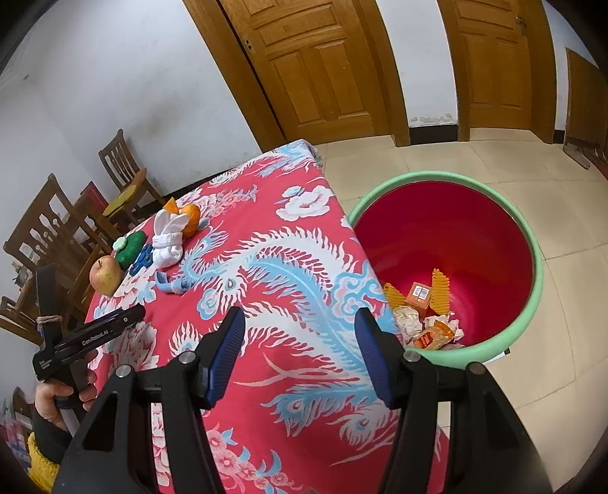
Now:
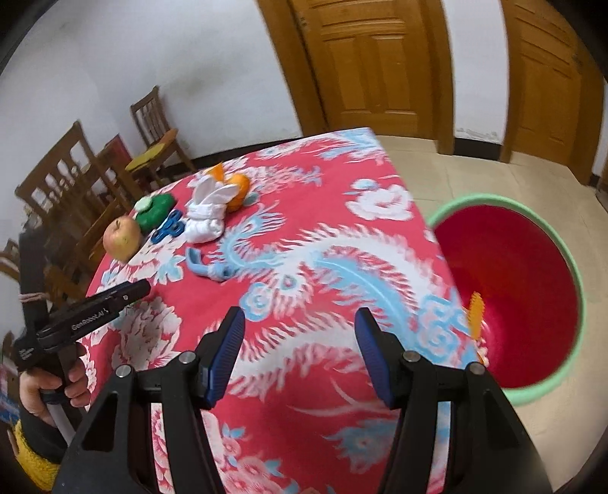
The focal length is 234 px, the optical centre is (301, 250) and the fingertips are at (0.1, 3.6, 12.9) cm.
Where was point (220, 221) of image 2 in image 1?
[179, 246]
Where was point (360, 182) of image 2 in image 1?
[289, 191]
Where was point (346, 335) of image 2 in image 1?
[273, 317]
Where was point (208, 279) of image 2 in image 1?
[173, 294]
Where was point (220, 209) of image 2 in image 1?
[177, 236]
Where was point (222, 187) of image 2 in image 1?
[176, 217]
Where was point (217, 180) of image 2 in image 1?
[171, 212]
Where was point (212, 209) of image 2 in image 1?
[170, 237]
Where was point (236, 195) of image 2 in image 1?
[188, 222]
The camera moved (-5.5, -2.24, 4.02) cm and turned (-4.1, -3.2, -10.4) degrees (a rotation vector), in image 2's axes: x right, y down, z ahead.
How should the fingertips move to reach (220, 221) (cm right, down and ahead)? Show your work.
Same point in image 1: (179, 246)
Lens distortion: too large to triangulate
Depth by eye ≈ 27.7 cm
Right of the camera ≈ -10.0 cm
Down from the camera ≈ -3.6 cm
Offset = (right, down, depth) - fingertips = (-10.0, -3.6, 27.7) - (0.1, 3.6, 12.9) = (-10.1, -7.2, 14.8) cm
Between the fingers? no
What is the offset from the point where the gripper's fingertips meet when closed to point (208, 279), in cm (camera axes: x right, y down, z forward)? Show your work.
Same point in image 1: (173, 294)
Lens distortion: too large to triangulate
Depth by eye ≈ 23.7 cm
Right of the camera ≈ -10.0 cm
Down from the camera ≈ 3.0 cm
Offset = (right, down, depth) - fingertips = (-10.0, 3.0, 23.7) - (0.1, 3.6, 12.9) = (-10.1, -0.6, 10.8) cm
Between the fingers? no
